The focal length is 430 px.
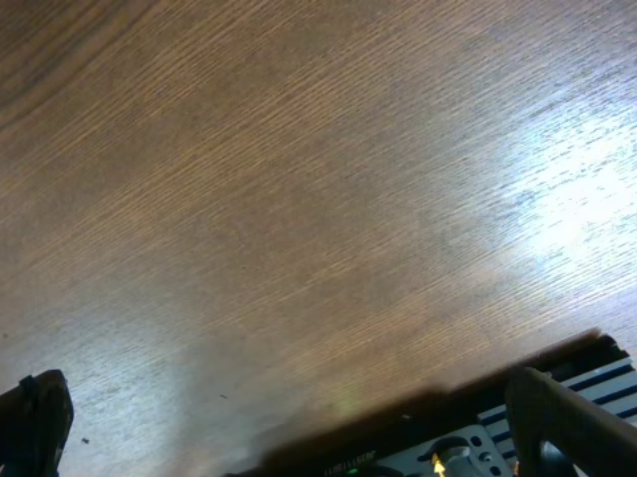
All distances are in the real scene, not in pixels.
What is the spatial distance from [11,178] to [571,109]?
1.064ft

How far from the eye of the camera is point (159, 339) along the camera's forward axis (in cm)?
30.0

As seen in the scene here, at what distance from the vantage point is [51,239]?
26.4 cm

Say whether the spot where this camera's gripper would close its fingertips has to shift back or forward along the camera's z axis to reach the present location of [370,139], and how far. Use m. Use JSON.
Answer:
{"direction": "forward", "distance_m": 0.150}

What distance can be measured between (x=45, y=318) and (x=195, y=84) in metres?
0.20

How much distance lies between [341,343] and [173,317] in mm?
119

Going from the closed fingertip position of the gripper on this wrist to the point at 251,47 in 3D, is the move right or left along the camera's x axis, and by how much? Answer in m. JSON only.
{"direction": "left", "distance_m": 0.026}

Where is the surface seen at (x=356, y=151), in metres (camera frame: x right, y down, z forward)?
(0.021, -0.049, 0.247)

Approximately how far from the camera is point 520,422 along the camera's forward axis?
3.70 inches

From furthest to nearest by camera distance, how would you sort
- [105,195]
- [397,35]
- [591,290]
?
[591,290]
[105,195]
[397,35]

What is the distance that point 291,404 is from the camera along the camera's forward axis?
0.33m

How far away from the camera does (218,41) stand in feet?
0.72

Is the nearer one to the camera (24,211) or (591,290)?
(24,211)

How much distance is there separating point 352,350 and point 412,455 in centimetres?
8.9

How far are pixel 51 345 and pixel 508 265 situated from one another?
32.2 cm

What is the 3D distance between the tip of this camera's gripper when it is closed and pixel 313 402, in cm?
24.9

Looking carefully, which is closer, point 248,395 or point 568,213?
point 568,213

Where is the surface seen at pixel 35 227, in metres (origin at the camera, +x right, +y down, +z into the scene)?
(-0.182, -0.007, 0.260)

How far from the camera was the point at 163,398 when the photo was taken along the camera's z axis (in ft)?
1.06

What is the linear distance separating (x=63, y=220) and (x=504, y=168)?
26.9 cm

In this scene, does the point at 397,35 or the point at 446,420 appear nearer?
the point at 397,35

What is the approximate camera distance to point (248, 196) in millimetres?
256

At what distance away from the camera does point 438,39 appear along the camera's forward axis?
0.22 metres

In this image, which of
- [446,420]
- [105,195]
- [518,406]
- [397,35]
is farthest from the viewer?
[446,420]

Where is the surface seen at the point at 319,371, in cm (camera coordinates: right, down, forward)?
(0.0, 9.7, 31.4)

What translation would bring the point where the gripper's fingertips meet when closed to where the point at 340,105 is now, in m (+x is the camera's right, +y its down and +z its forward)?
(0.021, -0.107, 0.142)

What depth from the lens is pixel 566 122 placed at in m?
0.24
